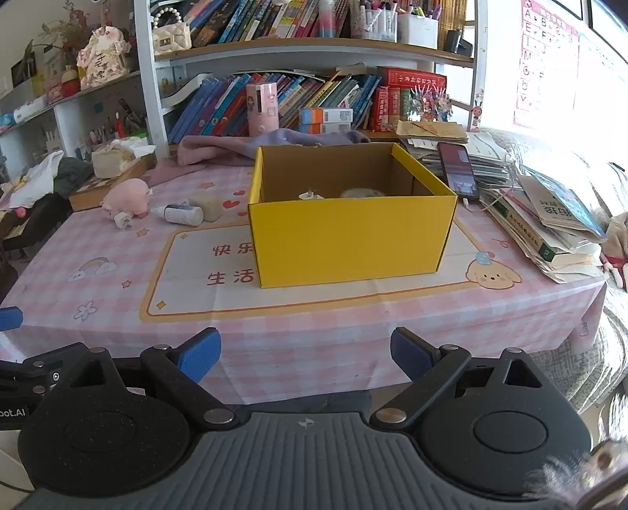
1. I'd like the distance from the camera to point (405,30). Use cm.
56.1cm
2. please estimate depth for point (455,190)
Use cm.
53.7cm
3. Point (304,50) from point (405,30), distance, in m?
0.294m
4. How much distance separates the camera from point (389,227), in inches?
12.5in
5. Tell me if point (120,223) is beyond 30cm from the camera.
Yep
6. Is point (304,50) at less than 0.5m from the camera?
Nope
